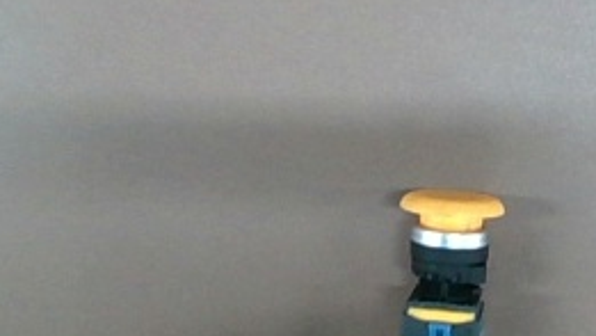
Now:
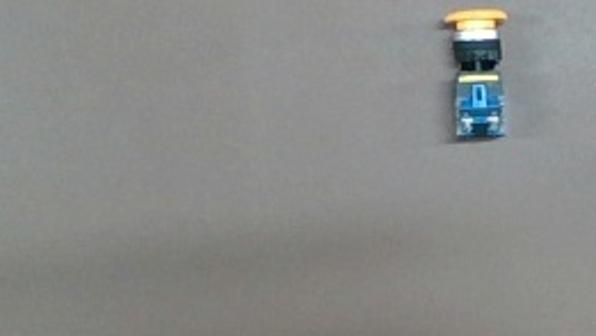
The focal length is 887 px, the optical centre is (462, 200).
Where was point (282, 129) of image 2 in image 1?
[137, 330]
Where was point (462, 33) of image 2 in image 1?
[427, 232]
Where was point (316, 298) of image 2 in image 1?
out of view
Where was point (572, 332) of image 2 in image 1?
out of view
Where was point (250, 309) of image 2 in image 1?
out of view
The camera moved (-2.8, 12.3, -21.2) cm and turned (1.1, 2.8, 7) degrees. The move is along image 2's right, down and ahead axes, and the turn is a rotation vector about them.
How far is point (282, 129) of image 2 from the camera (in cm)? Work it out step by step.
Same point in image 1: (137, 330)
Lens distortion: small
Without the rotation = (137, 330) rotated by (-1.1, -2.8, -7) degrees = (106, 392)
Disparity in y = 392 − 129 = 263 px
Pixels from centre = 392 − 200 = 192 px
Depth = (focal length × move down − pixels from centre × move ahead) / disparity = (887 × 12.3 − 192 × (-21.2)) / 263 = (10910.1 − (-4070.4)) / 263 = 14980.5 / 263 = 57.0 cm
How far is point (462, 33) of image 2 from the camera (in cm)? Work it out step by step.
Same point in image 1: (427, 232)
Lens distortion: small
Without the rotation = (427, 232) rotated by (-1.1, -2.8, -7) degrees = (389, 256)
Disparity in y = 256 − 33 = 223 px
Pixels from centre = 256 − 200 = 56 px
Depth = (focal length × move down − pixels from centre × move ahead) / disparity = (887 × 12.3 − 56 × (-21.2)) / 223 = (10910.1 − (-1187.2)) / 223 = 12097.3 / 223 = 54.2 cm
